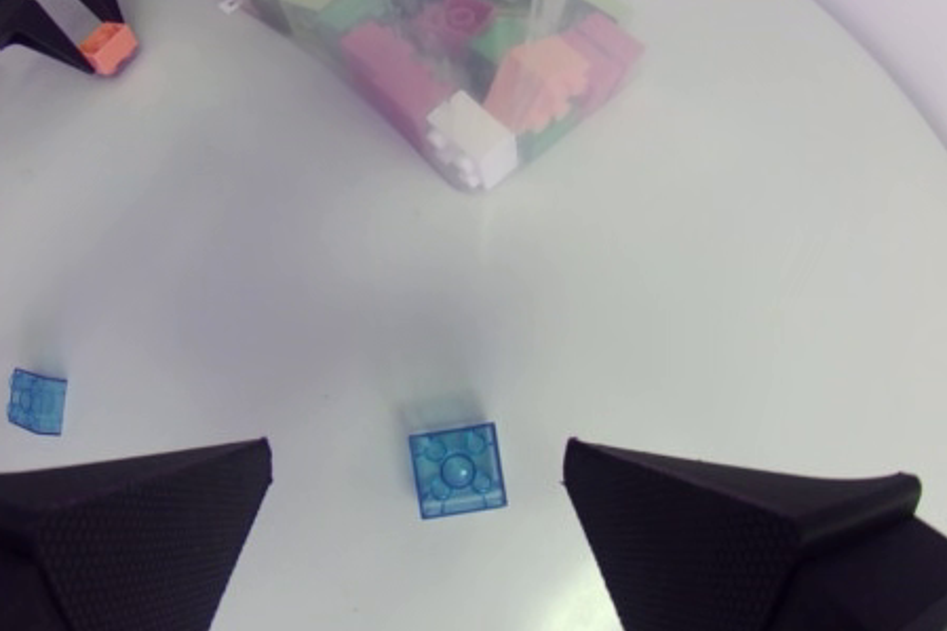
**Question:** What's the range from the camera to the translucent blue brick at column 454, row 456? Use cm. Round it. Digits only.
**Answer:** 17

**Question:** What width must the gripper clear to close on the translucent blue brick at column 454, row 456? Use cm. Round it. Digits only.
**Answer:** 3

